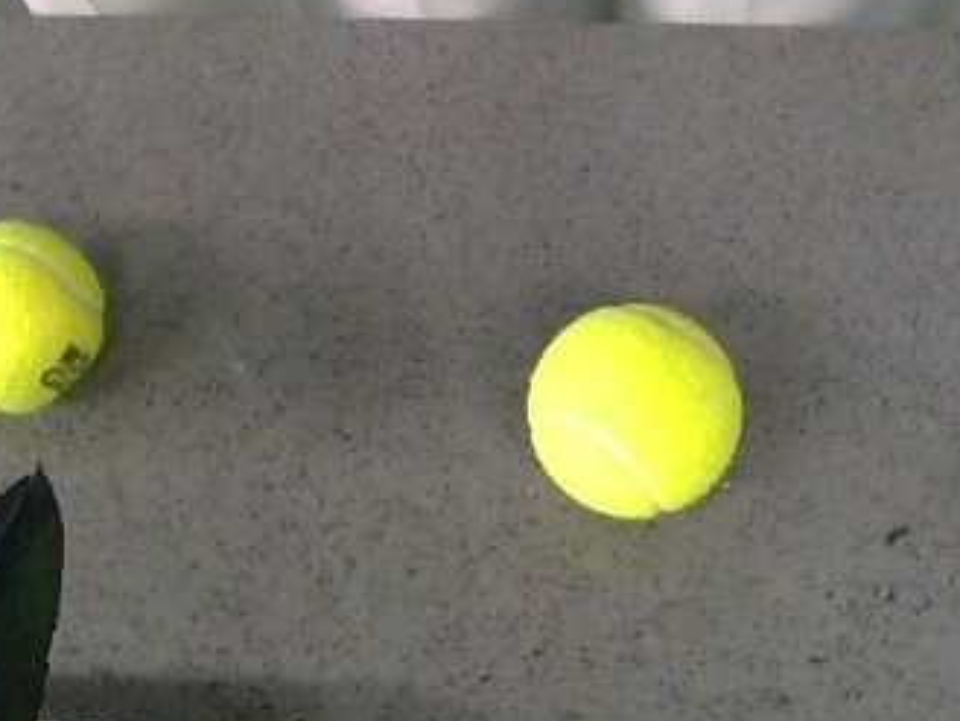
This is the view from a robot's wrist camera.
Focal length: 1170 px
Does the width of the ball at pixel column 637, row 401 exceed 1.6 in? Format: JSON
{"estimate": true}
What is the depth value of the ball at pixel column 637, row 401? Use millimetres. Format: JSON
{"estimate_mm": 341}
